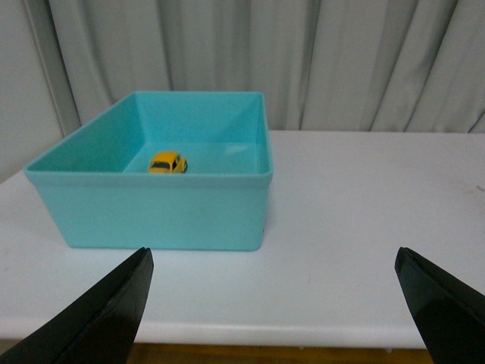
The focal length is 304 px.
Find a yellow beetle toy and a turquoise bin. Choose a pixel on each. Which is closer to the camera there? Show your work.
Yellow beetle toy: at (167, 162), depth ≈ 47.3 cm
Turquoise bin: at (163, 217), depth ≈ 32.5 cm
Comparison: 32.5 < 47.3
Closer: turquoise bin
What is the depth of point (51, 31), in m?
0.566
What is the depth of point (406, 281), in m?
0.096
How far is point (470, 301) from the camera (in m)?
0.073
